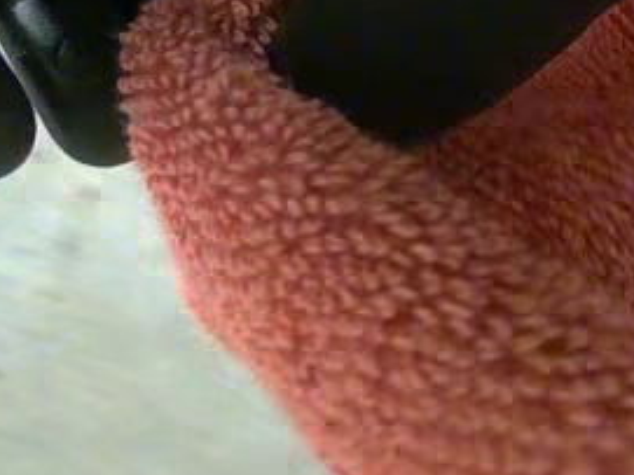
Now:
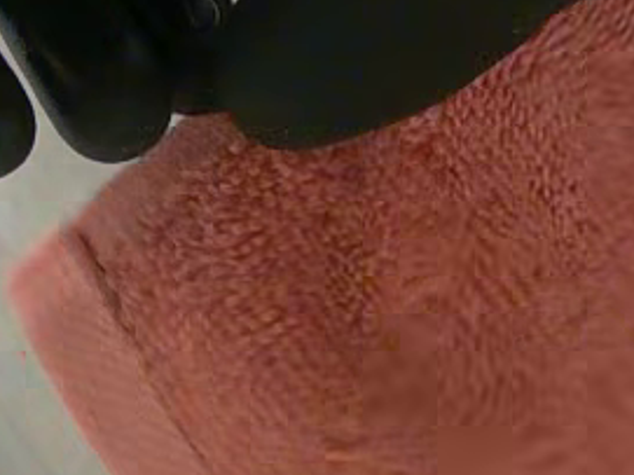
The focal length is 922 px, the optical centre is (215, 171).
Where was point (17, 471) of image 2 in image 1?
out of view
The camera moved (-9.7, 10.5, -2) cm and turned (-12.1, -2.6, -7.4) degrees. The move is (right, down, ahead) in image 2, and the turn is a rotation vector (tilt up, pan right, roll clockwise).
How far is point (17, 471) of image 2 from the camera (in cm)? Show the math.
Same point in image 1: out of view, so can't triangulate
Depth ~ 60.5 cm
